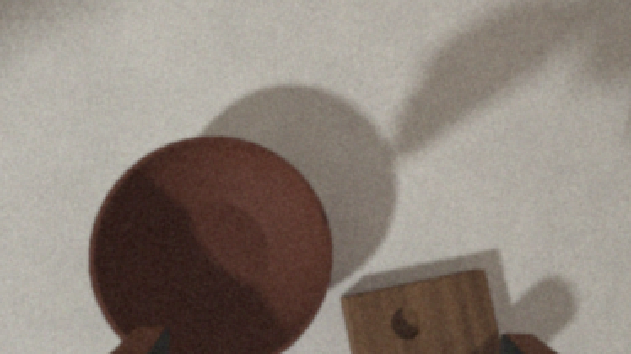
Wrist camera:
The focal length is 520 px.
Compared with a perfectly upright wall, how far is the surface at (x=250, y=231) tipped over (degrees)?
roughly 90°
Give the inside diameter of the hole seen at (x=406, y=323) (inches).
roughly 0.6 in
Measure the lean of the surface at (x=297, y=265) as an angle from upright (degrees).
roughly 48°
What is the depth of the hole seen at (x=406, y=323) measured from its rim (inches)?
roughly 0.2 in
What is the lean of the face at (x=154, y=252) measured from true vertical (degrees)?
roughly 60°
